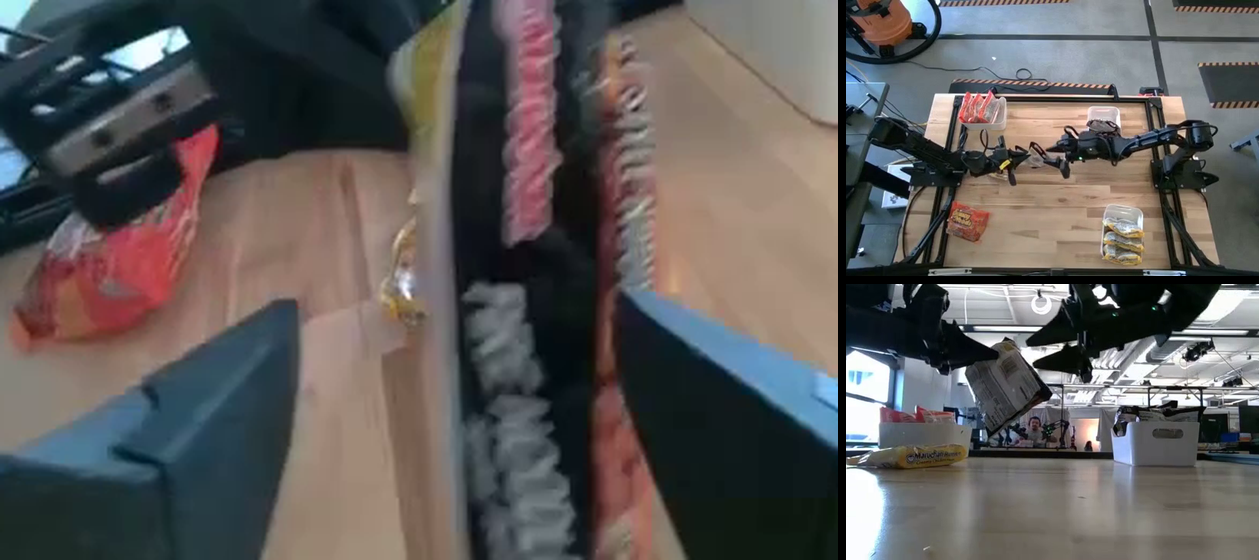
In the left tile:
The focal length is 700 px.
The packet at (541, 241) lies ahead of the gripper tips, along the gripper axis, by 19 mm.
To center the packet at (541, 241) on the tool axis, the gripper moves 16 mm to the right and 4 mm up.
